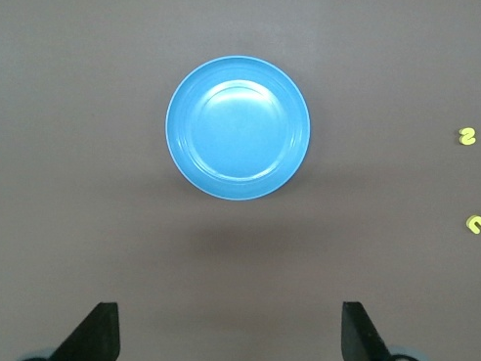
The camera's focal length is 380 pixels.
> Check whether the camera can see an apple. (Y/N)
N.
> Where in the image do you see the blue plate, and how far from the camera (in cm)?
(238, 128), 53.4cm
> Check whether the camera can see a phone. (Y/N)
N.
